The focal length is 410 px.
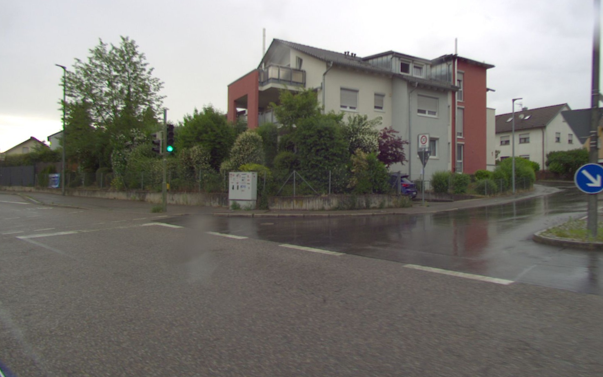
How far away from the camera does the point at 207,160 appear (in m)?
18.9

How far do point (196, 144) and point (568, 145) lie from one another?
52.3 metres

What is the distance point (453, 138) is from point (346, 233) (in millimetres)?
17702

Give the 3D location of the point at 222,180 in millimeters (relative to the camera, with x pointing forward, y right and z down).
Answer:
(18997, -3600, -377)

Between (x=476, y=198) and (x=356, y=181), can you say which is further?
(x=476, y=198)

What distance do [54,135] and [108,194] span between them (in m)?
58.5

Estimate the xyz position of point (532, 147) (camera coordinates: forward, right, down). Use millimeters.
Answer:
(51817, 30358, -5198)

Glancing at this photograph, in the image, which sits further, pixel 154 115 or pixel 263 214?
pixel 154 115

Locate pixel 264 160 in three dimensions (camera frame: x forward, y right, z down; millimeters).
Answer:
(17668, -1597, -1187)

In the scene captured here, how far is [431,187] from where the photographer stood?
24.5 metres

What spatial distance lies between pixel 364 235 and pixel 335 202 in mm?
1908

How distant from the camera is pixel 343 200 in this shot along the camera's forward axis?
54.0 feet

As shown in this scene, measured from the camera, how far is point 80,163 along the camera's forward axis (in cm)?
2794

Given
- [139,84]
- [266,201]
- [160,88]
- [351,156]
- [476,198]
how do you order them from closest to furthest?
[266,201] < [351,156] < [476,198] < [139,84] < [160,88]

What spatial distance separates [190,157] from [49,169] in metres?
18.6

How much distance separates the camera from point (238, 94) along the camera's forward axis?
29.4 m

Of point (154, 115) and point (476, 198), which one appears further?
point (154, 115)

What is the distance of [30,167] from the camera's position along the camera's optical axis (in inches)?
1352

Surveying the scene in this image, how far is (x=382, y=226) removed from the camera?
1723cm

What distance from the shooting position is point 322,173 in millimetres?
16927

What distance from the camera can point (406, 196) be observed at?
17.8 meters

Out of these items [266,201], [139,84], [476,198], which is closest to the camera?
[266,201]

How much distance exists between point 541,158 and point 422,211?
141 feet
